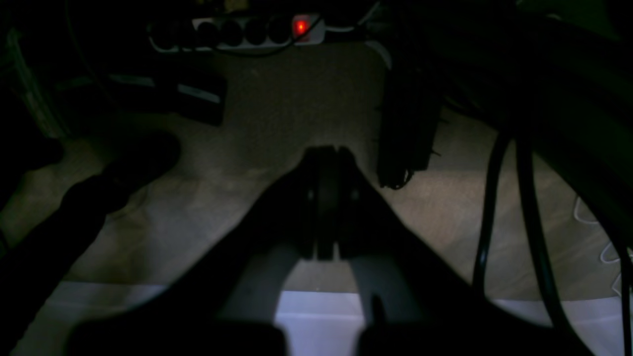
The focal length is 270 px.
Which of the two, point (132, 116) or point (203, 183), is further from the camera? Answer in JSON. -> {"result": "point (203, 183)"}
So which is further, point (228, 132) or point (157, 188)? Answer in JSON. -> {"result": "point (157, 188)"}
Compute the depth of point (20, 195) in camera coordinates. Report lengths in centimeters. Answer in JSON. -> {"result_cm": 82.0}
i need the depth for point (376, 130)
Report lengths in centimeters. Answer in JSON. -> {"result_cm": 65.3}
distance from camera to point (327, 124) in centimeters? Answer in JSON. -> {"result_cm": 65.4}
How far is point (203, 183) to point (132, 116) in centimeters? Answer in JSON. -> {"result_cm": 23.8}
